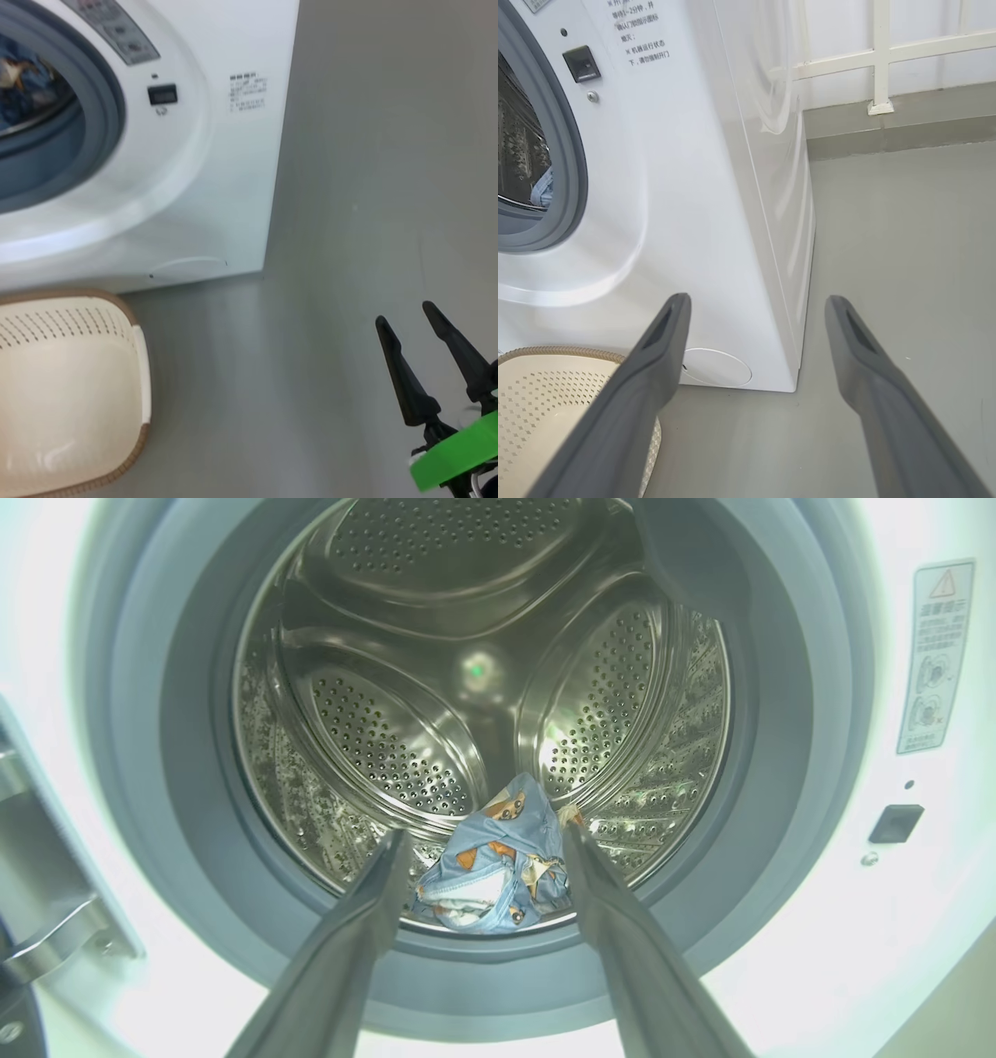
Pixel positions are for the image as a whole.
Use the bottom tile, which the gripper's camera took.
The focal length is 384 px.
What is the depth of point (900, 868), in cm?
19.9
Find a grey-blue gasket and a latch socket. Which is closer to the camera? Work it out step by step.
Grey-blue gasket: pixel (156, 809), depth ≈ 14.8 cm
Latch socket: pixel (895, 824), depth ≈ 18.7 cm
Compare the depths: 14.8 < 18.7
Closer: grey-blue gasket
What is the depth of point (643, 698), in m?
0.483
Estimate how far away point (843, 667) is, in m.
0.145
